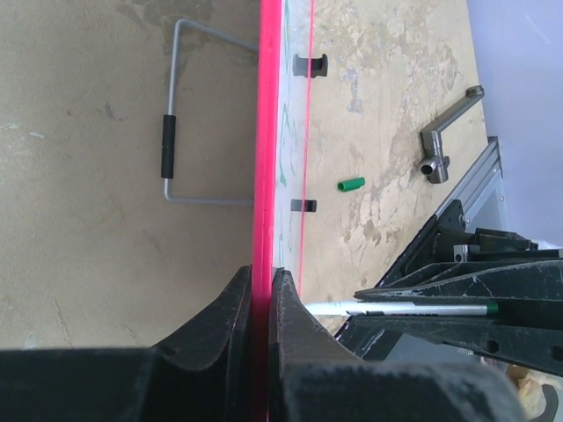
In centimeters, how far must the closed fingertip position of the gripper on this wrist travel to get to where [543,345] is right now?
15.9

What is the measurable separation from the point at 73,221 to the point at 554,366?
32.2 centimetres

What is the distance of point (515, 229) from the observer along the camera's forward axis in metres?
0.858

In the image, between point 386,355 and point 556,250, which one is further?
point 386,355

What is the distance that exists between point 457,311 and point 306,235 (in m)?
0.237

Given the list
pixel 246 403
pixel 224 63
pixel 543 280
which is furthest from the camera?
pixel 224 63

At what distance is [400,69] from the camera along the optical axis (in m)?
0.537

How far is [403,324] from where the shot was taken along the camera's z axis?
23.5 cm

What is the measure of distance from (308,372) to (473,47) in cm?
80.0

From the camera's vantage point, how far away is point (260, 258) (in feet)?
0.366

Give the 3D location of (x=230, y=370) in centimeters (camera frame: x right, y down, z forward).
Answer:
(-1.0, 3.0, 7.0)

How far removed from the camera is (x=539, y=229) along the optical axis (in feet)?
2.685

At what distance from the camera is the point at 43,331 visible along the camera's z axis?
279mm

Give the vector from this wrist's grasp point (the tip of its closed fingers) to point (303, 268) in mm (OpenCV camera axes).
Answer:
(34, 43, 304)

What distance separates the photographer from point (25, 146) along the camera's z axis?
0.856 feet

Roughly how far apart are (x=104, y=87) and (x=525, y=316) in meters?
0.325

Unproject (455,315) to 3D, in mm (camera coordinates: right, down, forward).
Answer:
(106, 64, 228)

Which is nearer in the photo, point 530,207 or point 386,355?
point 386,355

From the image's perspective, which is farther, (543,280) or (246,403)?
(543,280)

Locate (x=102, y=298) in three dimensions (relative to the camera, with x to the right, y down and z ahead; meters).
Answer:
(-0.145, 0.071, 0.304)

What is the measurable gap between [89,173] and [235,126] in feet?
0.461

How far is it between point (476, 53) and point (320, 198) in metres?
0.476

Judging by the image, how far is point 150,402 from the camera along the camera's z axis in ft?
0.119

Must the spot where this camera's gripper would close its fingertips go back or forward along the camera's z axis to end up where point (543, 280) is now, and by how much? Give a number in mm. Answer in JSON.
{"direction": "forward", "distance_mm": 51}

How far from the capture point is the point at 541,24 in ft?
1.992

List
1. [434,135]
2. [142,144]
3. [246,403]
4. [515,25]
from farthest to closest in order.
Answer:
[515,25]
[434,135]
[142,144]
[246,403]

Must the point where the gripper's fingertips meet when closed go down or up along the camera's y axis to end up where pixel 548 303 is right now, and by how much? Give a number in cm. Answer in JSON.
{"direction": "down", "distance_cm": 2.5}
